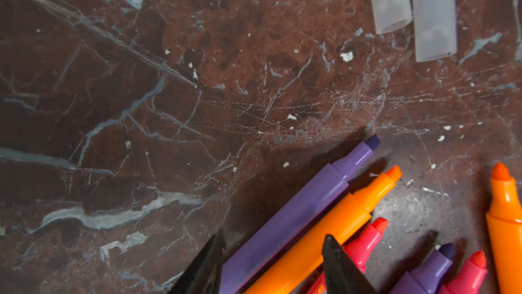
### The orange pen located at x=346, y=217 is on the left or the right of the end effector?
Right

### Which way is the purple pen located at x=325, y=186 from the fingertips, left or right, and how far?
Right by 2.8 centimeters

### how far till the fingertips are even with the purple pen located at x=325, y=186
1.8 centimeters

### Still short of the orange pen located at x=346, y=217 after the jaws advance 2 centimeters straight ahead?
No

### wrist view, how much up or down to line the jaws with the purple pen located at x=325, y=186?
Up by 1.9 centimeters

